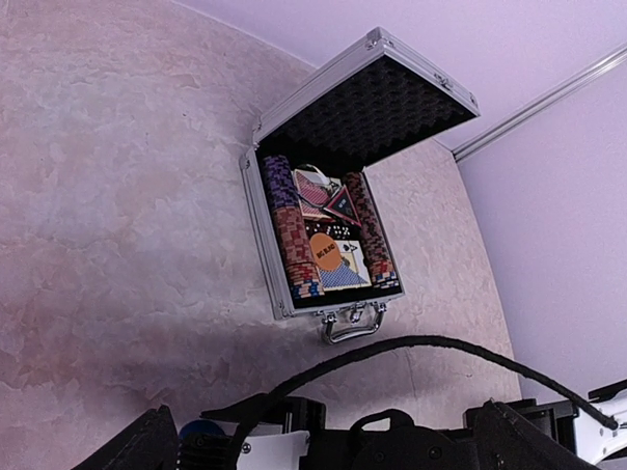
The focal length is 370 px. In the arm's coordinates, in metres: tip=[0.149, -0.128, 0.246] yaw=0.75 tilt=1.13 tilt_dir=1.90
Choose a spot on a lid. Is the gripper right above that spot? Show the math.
Lid: pixel (378, 99)
Going straight down, the gripper lands at: (133, 423)
Gap right in the picture ≈ 0.130 m
Gap up in the picture ≈ 0.310 m
Picture right, in the arm's axes = (cos(yaw), sin(yaw)) = (cos(0.75), sin(0.75)) = (0.732, 0.682)
Picture up, in the arm's axes = (-sin(yaw), cos(yaw)) = (-0.682, 0.732)
Move = gap right · picture right + gap up · picture up = 0.130 · (0.732, 0.682) + 0.310 · (-0.682, 0.732) = (-0.116, 0.316) m
New position = tip + move = (0.149, -0.128) + (-0.116, 0.316) = (0.033, 0.188) m
Length of the move = √((-0.116)² + 0.316²) = 0.337 m
Lined up (within 0.02 m)? 0.337 ≥ 0.02, so no
